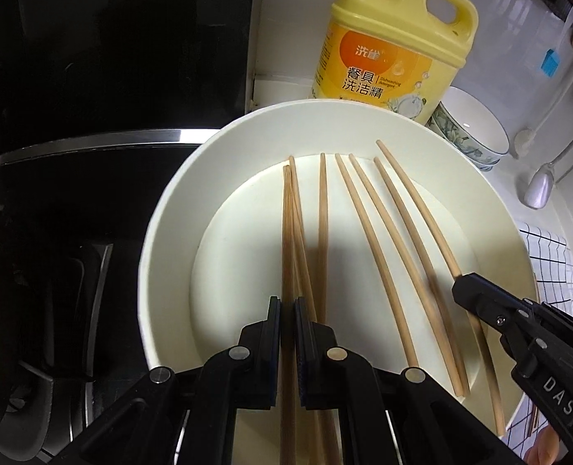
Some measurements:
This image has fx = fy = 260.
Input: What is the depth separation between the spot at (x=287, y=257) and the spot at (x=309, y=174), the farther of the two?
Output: 0.039 meters
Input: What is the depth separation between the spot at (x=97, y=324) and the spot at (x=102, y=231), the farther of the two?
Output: 0.038 meters
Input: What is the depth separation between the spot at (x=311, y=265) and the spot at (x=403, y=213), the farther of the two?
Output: 0.035 meters
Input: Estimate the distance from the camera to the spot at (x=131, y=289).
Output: 0.172 meters
